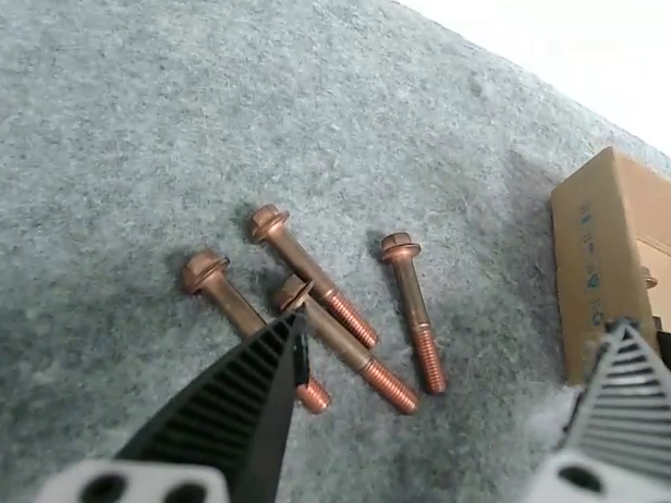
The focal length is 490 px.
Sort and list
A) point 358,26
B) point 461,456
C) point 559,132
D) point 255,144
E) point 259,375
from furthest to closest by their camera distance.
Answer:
point 559,132
point 358,26
point 255,144
point 461,456
point 259,375

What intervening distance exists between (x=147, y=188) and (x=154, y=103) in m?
0.055

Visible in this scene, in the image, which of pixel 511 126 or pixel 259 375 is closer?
pixel 259 375

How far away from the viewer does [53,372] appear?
0.537 ft

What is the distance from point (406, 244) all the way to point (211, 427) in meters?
0.170

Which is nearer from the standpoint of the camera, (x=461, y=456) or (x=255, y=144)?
(x=461, y=456)

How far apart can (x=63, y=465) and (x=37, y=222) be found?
0.090 meters

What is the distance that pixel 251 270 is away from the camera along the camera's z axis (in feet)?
0.712

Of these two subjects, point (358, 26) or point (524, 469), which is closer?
point (524, 469)

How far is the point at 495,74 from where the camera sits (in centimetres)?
43.0

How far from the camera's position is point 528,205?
1.134ft

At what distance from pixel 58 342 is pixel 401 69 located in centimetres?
30.0

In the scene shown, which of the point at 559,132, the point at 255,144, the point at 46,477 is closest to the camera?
the point at 46,477

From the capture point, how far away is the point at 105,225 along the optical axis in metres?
0.199

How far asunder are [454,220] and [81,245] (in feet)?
0.667

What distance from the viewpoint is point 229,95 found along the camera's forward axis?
27.3 centimetres

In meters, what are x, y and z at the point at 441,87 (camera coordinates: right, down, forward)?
(0.082, -0.127, 0.381)

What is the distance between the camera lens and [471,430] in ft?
0.728

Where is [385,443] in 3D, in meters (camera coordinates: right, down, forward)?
(0.020, 0.078, 0.201)

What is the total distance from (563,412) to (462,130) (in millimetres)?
205

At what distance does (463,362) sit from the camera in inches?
9.52

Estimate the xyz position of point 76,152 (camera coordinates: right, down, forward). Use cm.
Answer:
(-11.1, -4.2, 21.2)

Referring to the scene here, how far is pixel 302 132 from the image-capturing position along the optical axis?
28.2 centimetres
